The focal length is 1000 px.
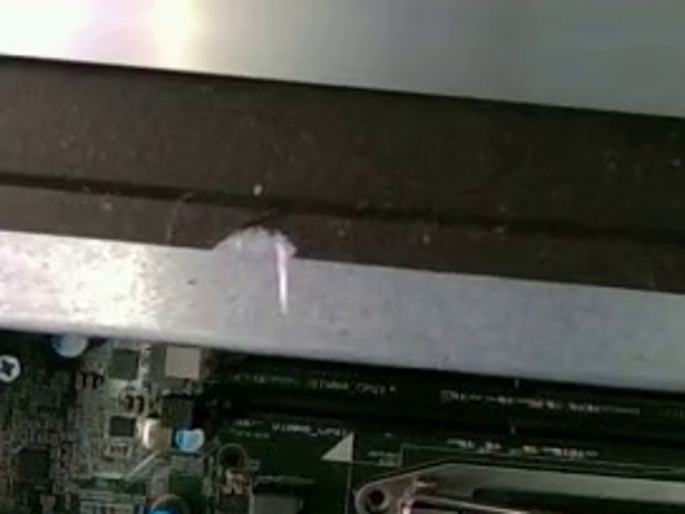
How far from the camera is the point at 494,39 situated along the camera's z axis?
25.1 cm

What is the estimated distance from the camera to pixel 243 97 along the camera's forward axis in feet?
0.22

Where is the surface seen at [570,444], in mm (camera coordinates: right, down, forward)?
(50, 40, 217)

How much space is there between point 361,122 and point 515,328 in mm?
17

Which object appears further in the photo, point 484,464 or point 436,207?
point 484,464

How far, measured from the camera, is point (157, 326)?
0.07 metres

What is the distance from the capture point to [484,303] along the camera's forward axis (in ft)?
0.22

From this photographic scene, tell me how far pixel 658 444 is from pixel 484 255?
0.538 ft

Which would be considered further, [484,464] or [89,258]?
[484,464]

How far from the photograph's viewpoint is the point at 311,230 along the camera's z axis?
0.225 feet

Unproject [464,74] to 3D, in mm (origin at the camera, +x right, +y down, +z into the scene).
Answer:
(32, -47, 253)

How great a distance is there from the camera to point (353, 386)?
21.8 cm

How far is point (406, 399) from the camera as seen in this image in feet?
0.72

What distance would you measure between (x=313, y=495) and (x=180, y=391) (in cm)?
3.8

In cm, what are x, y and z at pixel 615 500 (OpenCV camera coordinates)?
(5.9, 5.2, 21.6)

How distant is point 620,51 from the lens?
24.8cm

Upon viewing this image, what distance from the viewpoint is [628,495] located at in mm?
216

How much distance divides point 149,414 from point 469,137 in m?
0.17

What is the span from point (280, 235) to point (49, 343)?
0.17 m
